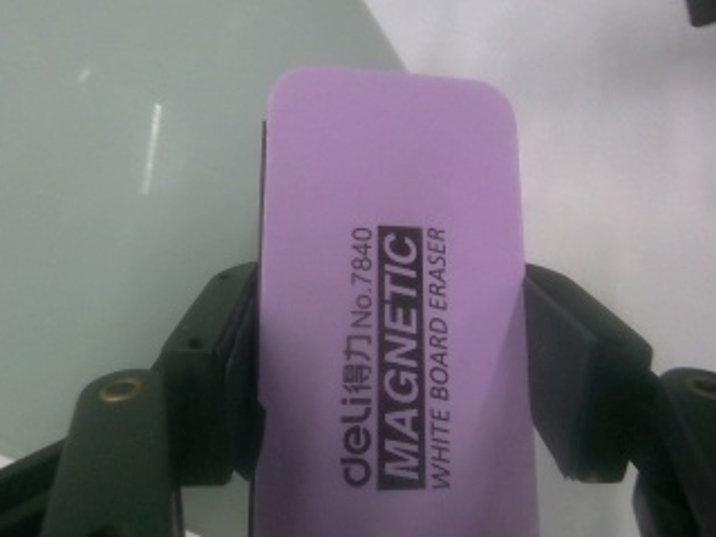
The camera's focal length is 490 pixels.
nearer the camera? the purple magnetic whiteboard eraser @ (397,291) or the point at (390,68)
the purple magnetic whiteboard eraser @ (397,291)
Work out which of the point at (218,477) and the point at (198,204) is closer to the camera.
the point at (218,477)
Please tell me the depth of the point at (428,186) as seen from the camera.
84 millimetres
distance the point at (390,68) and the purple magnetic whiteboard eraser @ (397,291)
181 millimetres
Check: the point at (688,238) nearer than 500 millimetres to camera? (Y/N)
Y
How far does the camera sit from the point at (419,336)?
79 millimetres
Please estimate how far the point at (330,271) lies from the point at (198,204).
88 millimetres
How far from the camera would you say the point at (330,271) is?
79 millimetres
